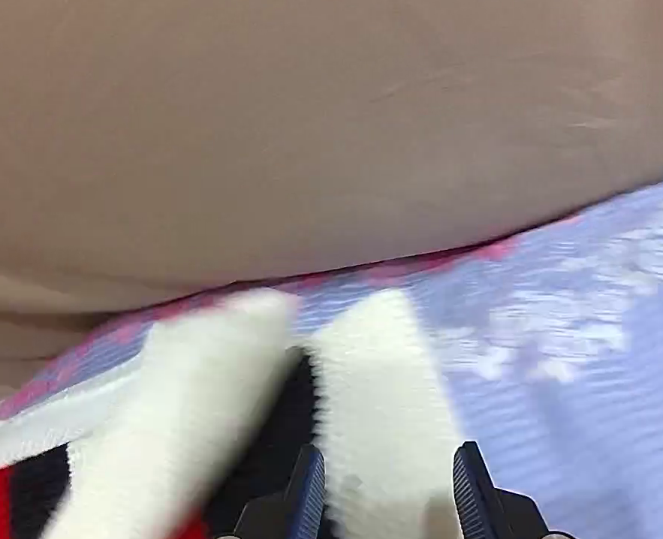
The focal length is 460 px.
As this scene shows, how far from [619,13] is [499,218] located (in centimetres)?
14.3

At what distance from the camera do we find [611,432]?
0.164 metres

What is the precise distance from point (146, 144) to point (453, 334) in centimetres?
19.6

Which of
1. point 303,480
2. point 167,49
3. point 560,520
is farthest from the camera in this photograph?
point 167,49

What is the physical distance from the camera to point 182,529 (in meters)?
0.163

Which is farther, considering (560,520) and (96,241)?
(96,241)

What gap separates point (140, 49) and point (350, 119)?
11.4 centimetres

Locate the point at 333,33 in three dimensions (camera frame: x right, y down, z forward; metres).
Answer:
(-0.002, -0.113, 0.201)

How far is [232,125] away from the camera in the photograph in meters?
0.225

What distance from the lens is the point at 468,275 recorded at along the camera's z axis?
0.892ft

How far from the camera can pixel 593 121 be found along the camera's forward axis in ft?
0.731

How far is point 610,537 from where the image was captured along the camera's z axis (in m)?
0.132

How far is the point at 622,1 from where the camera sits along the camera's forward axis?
0.599 feet

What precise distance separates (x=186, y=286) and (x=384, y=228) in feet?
0.412

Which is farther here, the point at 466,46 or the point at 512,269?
the point at 512,269

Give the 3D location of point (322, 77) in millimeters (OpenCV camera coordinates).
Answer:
(-6, -93, 212)

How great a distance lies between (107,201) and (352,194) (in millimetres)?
140

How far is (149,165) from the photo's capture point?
9.34 inches

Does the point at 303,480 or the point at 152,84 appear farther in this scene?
the point at 152,84

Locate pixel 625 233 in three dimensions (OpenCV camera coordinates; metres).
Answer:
(0.170, -0.027, 0.232)

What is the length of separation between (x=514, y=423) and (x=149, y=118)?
23.6 cm

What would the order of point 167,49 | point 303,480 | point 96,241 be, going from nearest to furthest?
point 303,480, point 167,49, point 96,241

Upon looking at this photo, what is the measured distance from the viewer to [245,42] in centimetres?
20.2
